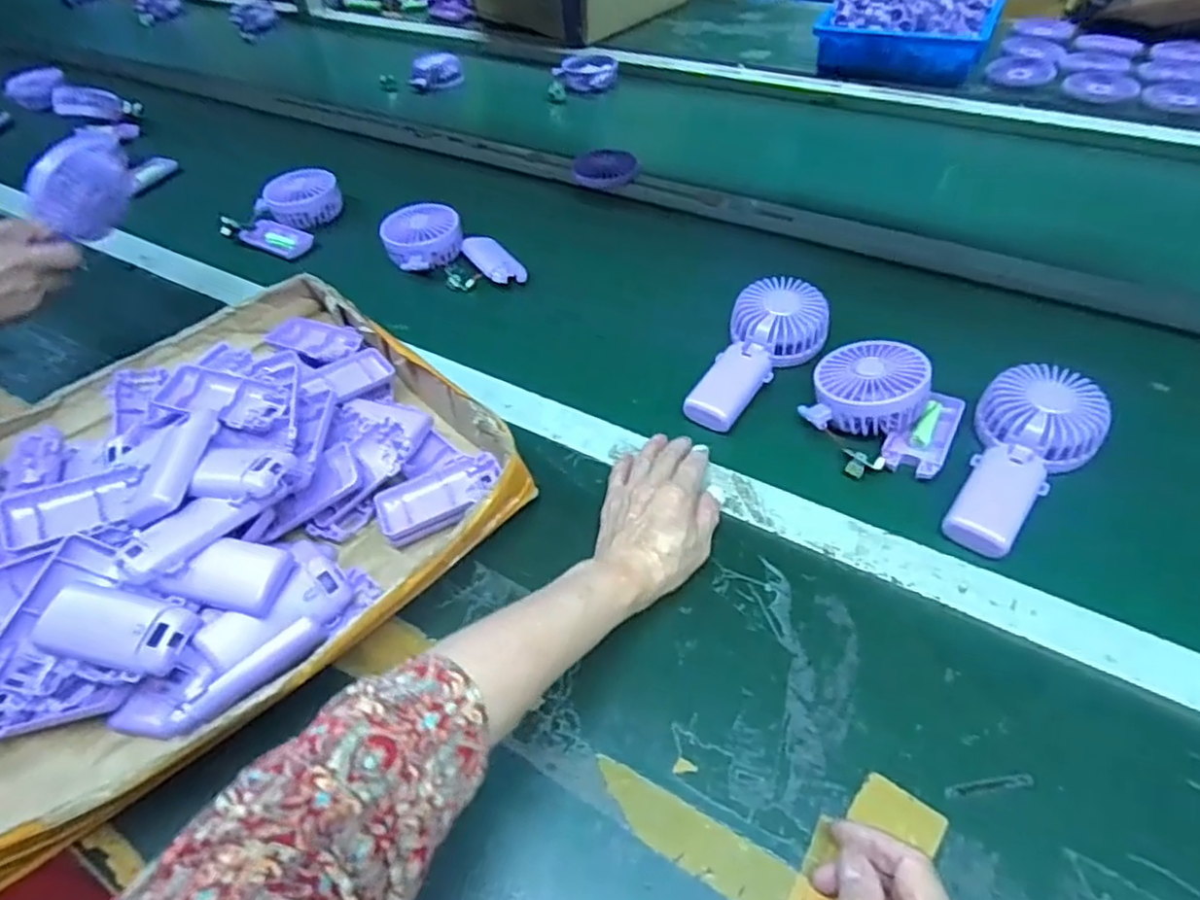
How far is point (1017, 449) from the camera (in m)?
0.49
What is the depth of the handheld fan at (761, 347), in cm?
60.1
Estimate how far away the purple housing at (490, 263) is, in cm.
76.7
